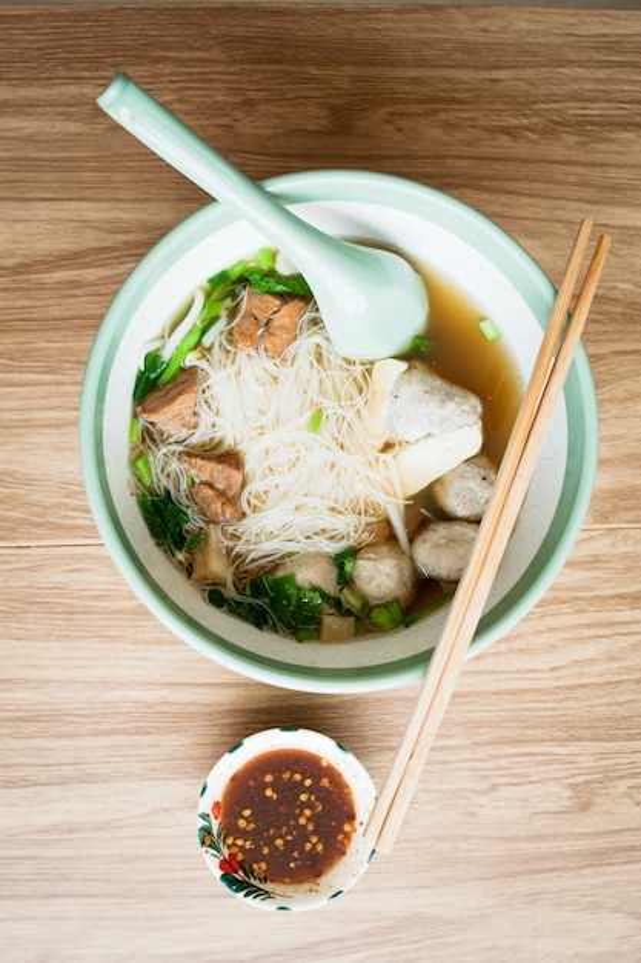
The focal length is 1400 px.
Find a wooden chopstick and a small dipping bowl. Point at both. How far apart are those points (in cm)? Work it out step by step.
Wooden chopstick: pixel (489, 539), depth ≈ 48.2 cm
Small dipping bowl: pixel (225, 834), depth ≈ 54.7 cm
Gap in the image plane ≈ 15.2 cm
Depth gap = 54.7 − 48.2 = 6.5 cm
Total distance = √(gap in the image plane² + depth gap²) = √(15.2² + 6.5²) = 16.5 cm
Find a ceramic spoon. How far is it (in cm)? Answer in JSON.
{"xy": [326, 263], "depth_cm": 48.8}
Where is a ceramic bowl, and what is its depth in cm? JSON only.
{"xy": [449, 259], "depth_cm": 51.0}
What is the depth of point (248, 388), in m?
0.55
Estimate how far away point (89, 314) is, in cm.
55.3
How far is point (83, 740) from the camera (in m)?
0.56
